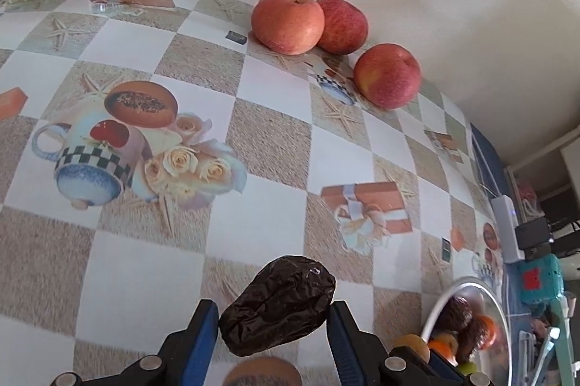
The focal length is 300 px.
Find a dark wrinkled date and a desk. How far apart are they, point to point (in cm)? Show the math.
Dark wrinkled date: pixel (277, 311), depth ~ 11.7 cm
Desk: pixel (24, 256), depth ~ 12.1 cm
Offset in the image plane ~ 13.9 cm
Depth offset = 12.1 - 11.7 = 0.4 cm
Distance = sqrt(offset in the image plane**2 + depth offset**2) = sqrt(13.9**2 + 0.4**2) = 13.9 cm
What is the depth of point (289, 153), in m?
0.22
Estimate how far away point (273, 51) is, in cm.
26.0
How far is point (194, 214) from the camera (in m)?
0.17
